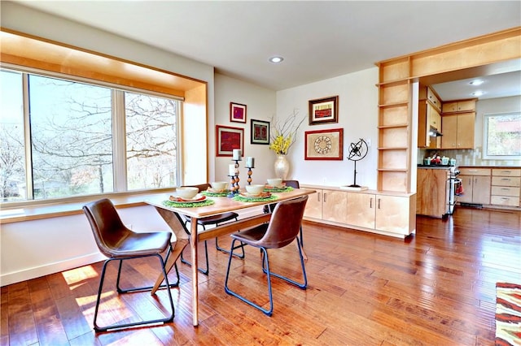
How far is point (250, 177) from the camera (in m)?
2.379
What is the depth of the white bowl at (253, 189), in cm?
213.1
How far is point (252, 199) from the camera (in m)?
2.037
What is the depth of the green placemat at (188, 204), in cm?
180.6
